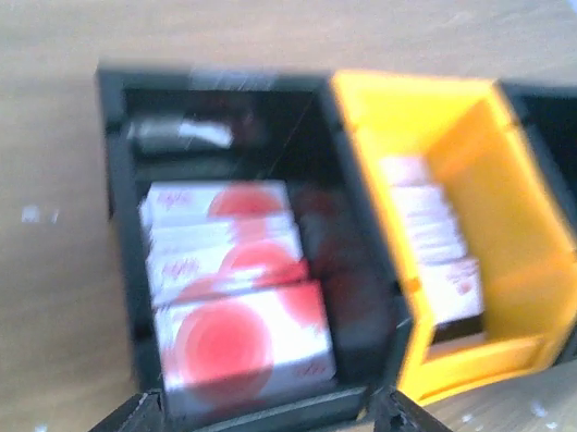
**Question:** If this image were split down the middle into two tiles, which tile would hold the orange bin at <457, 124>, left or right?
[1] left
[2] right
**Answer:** [2] right

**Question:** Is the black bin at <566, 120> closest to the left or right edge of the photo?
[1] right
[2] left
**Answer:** [1] right

